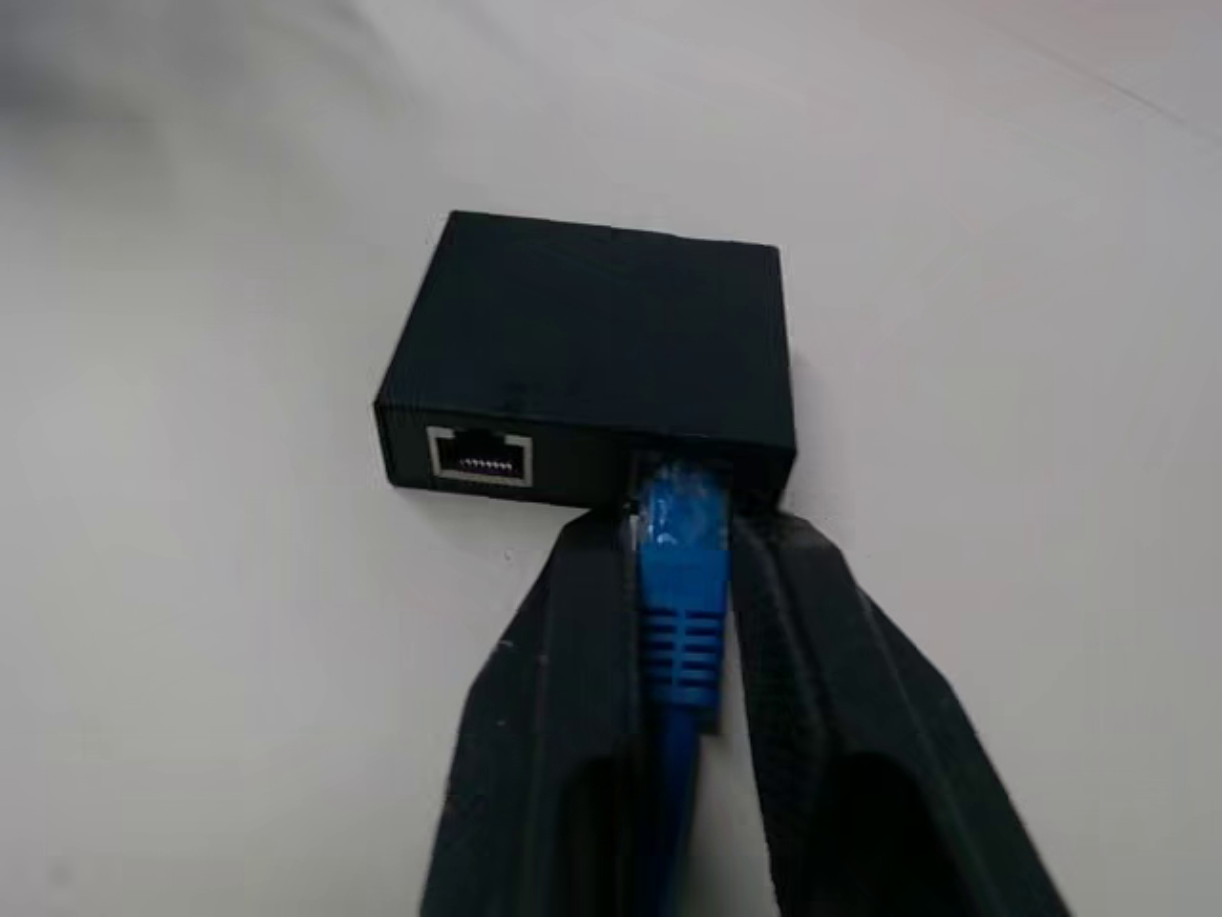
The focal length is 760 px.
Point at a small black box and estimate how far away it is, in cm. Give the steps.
Pixel: (569, 354)
Opposite edges: (399, 344), (790, 389)
Size in the image = √((790 − 399)² + (389 − 344)²) = 394 px
Actual size ≈ 5.5 cm
Distance = focal length × actual size / size in the image = 760 × 5.5 / 394 = 10.6 cm
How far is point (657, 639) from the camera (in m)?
0.085
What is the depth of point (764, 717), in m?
0.072
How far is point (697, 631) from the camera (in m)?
0.086
